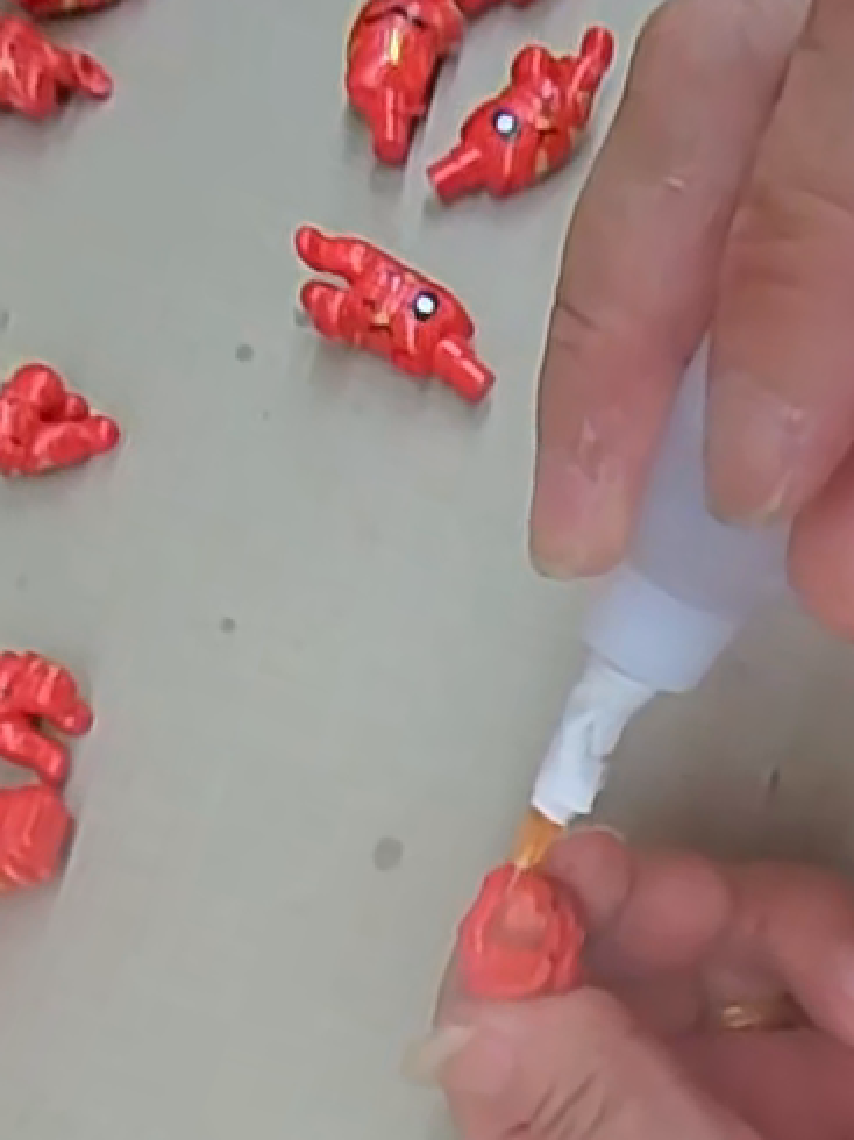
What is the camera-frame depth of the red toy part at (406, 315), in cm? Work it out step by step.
Edge pixels: (299, 290), (494, 378)
Actual span parallel to the image plane: about 4.0 cm
Span in the image = sqrt((494 - 299)^2 + (378 - 290)^2) = 214 px
Focal length: about 1450 px
Distance from the camera = focal length * actual span / span in the image = 1450 * 4.0 / 214 = 27.1 cm
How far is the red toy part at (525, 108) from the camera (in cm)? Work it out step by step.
Edge pixels: (597, 25), (453, 203)
Actual span parallel to the image plane: about 4.4 cm
Span in the image = sqrt((597 - 453)^2 + (203 - 25)^2) = 229 px
Distance from the camera = focal length * actual span / span in the image = 1450 * 4.4 / 229 = 27.9 cm
